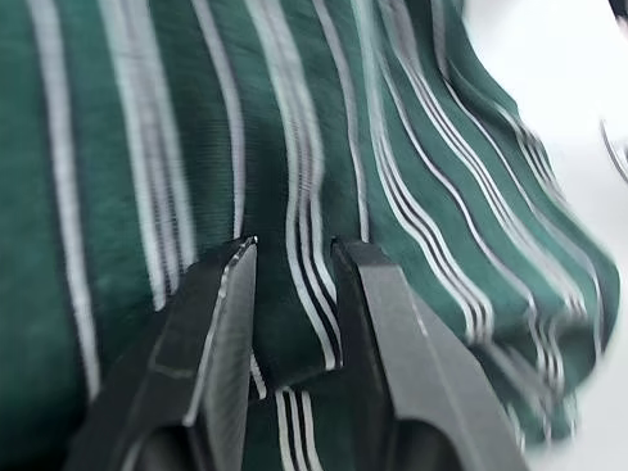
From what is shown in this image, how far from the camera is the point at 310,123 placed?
0.382 ft

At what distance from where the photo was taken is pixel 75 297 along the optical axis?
0.074 meters

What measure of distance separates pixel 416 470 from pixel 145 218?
7.1 centimetres

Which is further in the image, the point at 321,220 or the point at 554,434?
the point at 554,434

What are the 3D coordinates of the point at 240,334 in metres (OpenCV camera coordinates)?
(-0.015, 0.020, 0.078)

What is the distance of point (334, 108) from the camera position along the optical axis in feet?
0.407

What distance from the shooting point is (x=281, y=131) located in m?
0.111

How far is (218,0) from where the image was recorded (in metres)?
0.110

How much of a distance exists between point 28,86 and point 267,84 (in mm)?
59

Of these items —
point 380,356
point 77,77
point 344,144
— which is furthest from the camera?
point 344,144

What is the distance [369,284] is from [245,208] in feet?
0.139

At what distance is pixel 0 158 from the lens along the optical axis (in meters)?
0.076

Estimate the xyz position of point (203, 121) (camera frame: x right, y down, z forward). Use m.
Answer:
(-0.028, -0.029, 0.098)

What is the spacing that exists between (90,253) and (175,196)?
0.023 m

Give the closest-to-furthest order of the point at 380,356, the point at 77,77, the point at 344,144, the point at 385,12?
the point at 380,356, the point at 77,77, the point at 344,144, the point at 385,12

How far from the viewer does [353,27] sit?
13.8cm

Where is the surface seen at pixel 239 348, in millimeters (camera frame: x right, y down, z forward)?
(-15, 22, 76)

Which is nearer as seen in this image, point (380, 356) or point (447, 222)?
point (380, 356)

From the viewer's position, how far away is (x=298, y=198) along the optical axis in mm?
108

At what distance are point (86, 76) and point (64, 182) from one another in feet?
0.084

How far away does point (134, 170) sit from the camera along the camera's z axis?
0.286 feet

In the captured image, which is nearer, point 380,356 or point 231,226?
point 380,356

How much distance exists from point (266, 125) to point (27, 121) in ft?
0.186
